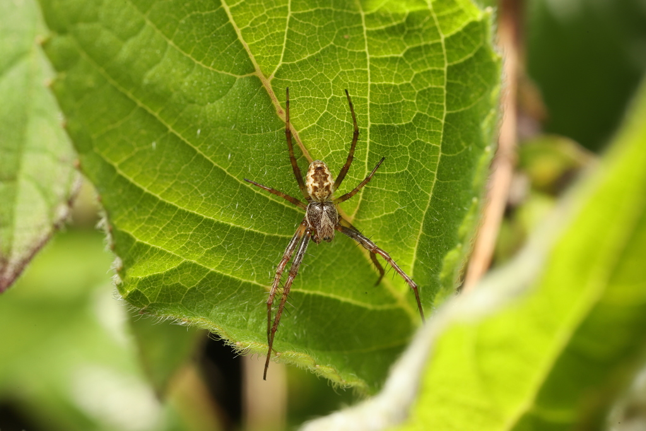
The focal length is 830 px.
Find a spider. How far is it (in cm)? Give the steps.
Pixel: (319, 221)
Endpoints: (265, 379), (347, 92)
Size in the image = sqrt((347 - 265)^2 + (379 - 92)^2) = 298 px
Physical size ≈ 2.5 cm
Depth = focal length * physical size / size in the image = 830 * 2.5 / 298 = 7.0 cm
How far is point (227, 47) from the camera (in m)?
0.06
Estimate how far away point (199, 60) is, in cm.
5.8
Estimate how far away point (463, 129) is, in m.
0.06
